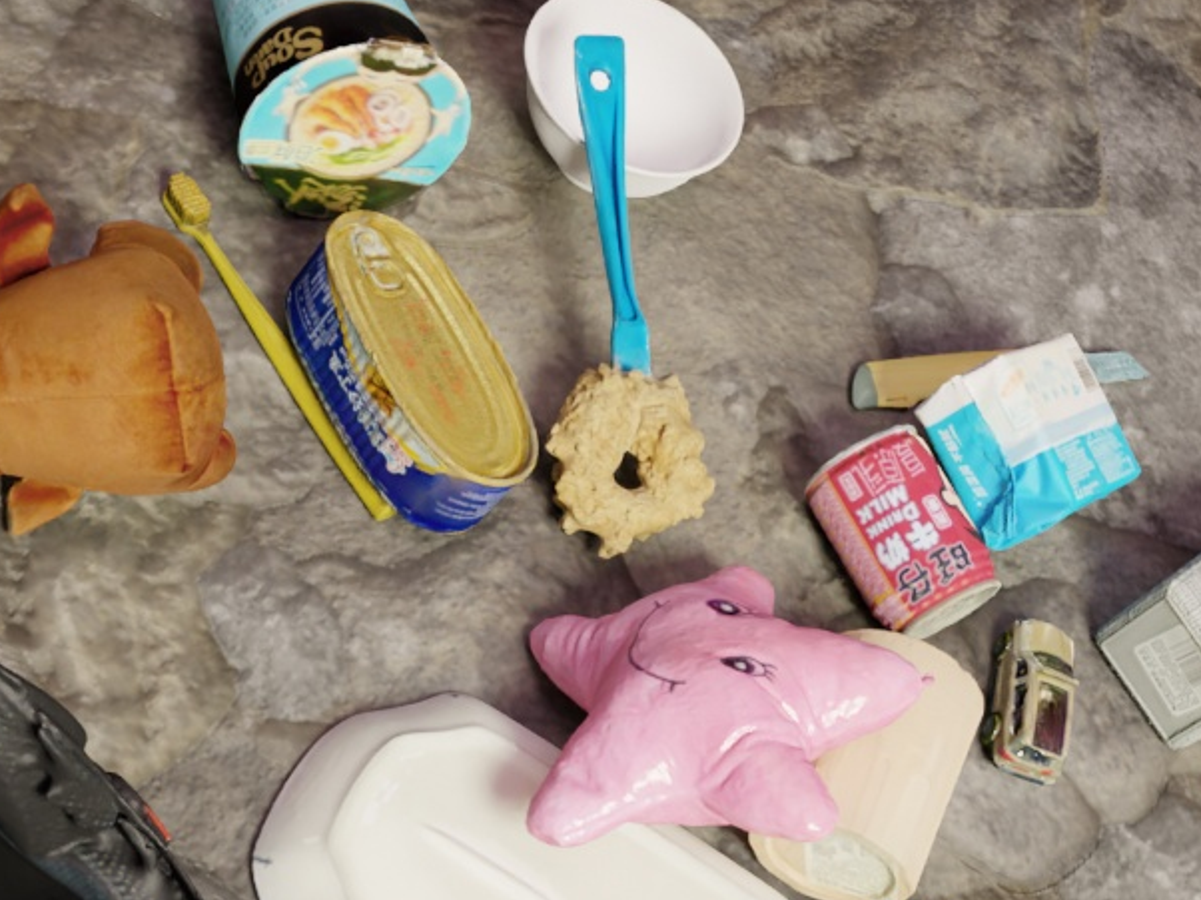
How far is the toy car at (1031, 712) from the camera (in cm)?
93.6
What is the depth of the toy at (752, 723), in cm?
79.9
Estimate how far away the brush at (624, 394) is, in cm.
87.8
